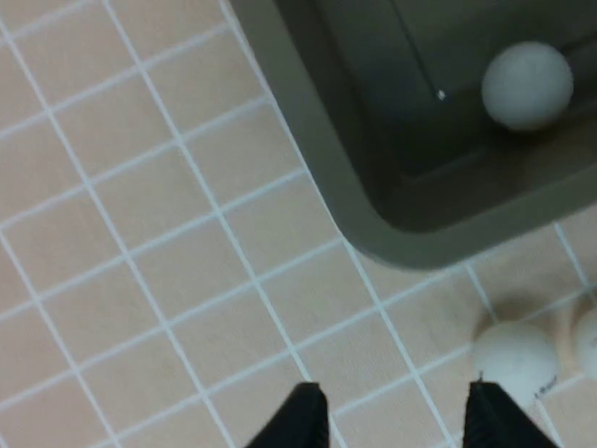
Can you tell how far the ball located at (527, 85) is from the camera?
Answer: 27.8 centimetres
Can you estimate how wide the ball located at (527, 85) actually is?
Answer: 3.9 centimetres
